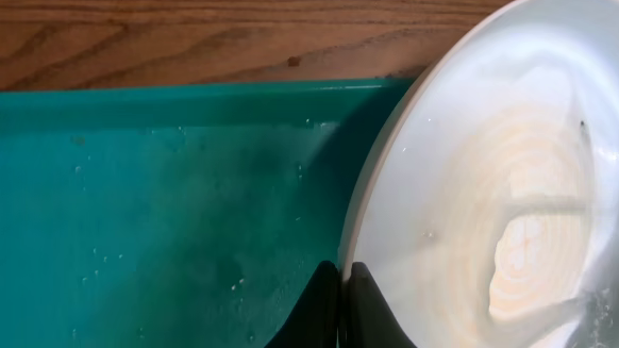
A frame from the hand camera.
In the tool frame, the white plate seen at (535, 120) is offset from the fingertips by 0.075 m to the right, 0.027 m up and 0.055 m forward.
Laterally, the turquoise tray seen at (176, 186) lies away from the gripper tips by 0.075 m to the left.
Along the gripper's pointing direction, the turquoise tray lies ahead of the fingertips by 0.064 m.
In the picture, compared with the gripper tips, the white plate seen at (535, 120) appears higher.
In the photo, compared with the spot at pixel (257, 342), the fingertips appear higher.
